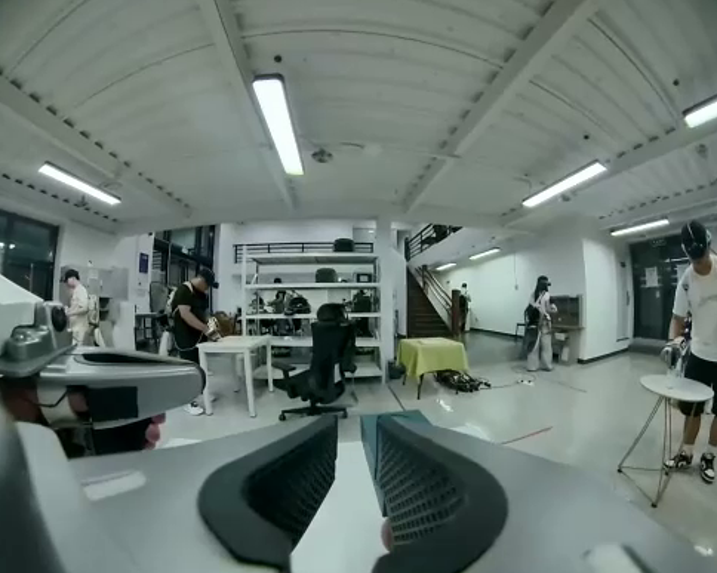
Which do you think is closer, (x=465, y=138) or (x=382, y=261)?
(x=465, y=138)

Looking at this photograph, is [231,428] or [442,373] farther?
[442,373]

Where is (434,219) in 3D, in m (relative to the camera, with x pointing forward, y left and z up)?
(3.933, -1.382, 1.234)

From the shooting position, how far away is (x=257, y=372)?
3.039 meters

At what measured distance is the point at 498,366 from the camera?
345.5 centimetres

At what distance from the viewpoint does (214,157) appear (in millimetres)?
2302

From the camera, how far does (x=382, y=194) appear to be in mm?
3554

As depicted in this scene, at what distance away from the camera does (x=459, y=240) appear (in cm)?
511.3

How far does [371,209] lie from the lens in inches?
149.69

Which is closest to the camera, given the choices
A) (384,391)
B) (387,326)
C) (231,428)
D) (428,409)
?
(231,428)

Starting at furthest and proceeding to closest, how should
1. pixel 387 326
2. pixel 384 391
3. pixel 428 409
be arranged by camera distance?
pixel 387 326 → pixel 384 391 → pixel 428 409

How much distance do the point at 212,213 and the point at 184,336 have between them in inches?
99.28

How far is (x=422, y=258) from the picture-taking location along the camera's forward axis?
5.591 m

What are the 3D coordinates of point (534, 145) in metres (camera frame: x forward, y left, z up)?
(1.977, -1.984, 1.667)

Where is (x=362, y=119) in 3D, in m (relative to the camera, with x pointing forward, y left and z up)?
(1.972, -0.035, 1.660)

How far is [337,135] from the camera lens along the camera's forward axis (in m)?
2.198

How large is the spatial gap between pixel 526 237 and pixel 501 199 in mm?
1823

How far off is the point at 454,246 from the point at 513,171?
281.7 centimetres

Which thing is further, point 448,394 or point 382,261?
point 382,261

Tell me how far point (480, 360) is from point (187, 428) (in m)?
4.685

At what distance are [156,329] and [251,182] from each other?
4.414 meters

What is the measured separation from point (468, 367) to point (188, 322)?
4.201 meters

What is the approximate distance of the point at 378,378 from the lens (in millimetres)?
3255
